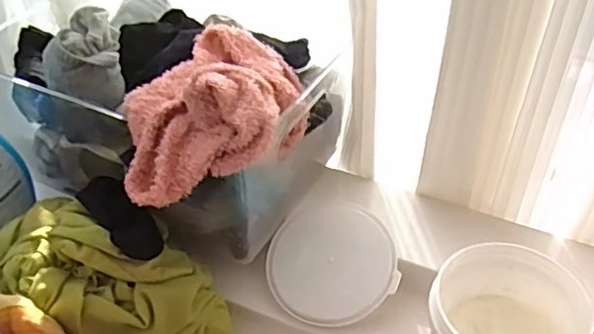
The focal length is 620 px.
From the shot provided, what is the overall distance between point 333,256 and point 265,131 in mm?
179

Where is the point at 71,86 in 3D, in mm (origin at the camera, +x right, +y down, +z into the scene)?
(-212, -76, 610)

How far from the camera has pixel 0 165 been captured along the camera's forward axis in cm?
59.3

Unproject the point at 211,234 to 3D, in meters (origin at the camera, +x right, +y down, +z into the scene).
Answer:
(-0.078, 0.064, 0.584)

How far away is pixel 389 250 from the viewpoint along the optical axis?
1.960 ft

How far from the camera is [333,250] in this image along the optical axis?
0.60 meters

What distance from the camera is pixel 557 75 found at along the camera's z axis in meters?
0.50

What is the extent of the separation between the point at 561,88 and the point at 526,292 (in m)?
0.18

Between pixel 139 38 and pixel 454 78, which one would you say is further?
pixel 139 38

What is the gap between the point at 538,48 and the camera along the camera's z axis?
49.9cm

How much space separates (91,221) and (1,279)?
0.09m

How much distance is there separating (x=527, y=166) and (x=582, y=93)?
99mm

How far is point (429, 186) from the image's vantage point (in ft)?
2.14

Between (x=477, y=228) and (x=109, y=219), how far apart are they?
1.202ft

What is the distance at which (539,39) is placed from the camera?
0.49 m

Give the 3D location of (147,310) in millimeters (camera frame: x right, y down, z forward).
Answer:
(-125, 122, 529)

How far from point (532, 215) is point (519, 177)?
56mm

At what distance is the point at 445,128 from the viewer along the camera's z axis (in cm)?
57.2

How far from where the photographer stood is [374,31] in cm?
56.4

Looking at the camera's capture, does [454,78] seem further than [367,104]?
No

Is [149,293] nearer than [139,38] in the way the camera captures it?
Yes
